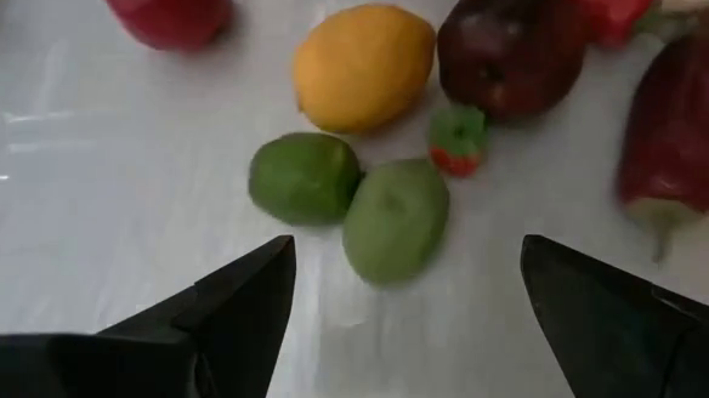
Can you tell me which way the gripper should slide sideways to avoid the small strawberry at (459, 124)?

Left.

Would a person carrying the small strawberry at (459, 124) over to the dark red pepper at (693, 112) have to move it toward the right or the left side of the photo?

Right.

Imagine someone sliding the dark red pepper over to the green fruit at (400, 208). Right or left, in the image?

Left.

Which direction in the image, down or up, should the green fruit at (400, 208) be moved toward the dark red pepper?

Up.

